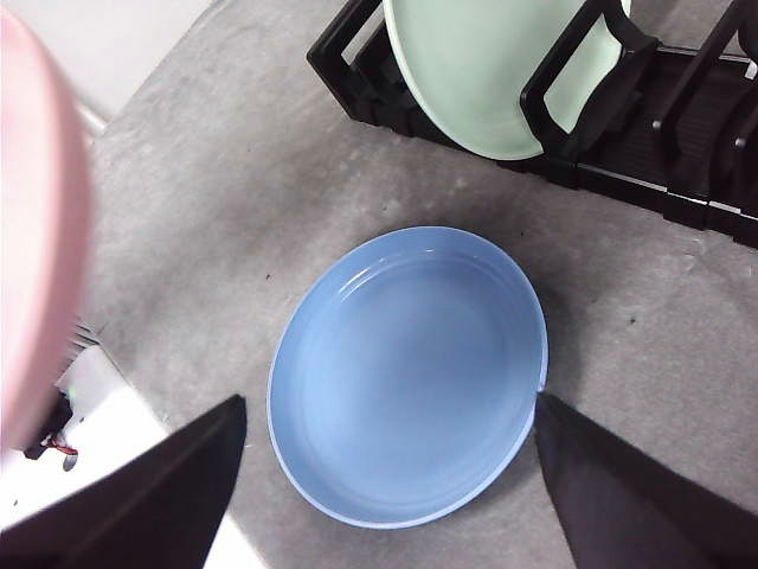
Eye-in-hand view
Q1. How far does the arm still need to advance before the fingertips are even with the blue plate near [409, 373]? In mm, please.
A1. 207 millimeters

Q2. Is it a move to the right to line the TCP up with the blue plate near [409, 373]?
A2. yes

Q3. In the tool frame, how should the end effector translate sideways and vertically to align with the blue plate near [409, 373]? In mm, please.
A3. 13 millimeters to the right, 114 millimeters down

